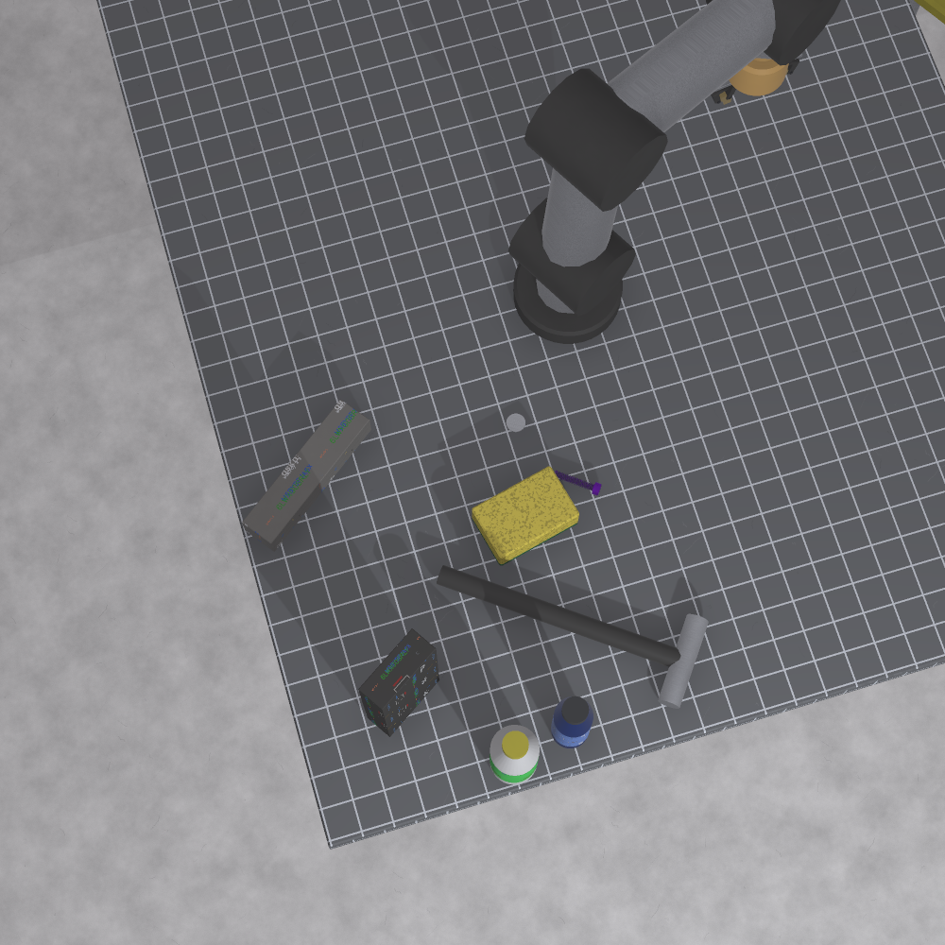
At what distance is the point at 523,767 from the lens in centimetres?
212.8

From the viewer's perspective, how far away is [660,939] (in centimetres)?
290.5

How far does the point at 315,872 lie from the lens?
293.6 centimetres

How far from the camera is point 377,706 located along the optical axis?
6.761 ft

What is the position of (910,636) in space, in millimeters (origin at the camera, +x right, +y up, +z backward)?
(523, -196, -2264)

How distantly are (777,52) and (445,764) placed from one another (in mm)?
899

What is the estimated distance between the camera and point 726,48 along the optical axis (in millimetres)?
2060

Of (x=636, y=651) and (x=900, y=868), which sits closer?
(x=636, y=651)

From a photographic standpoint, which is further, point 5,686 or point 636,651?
point 5,686

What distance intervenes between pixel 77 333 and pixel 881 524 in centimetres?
149.9

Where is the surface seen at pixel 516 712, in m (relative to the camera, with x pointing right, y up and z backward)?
(0.052, -0.283, -2.238)

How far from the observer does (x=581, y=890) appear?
2927mm

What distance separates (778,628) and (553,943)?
0.865 meters

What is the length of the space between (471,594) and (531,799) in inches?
31.51

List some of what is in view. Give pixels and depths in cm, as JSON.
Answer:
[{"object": "box", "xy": [400, 682], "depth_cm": 206.3}]

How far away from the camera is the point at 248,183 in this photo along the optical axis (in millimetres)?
2442

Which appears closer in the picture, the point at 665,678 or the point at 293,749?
the point at 665,678

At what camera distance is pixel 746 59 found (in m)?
2.090
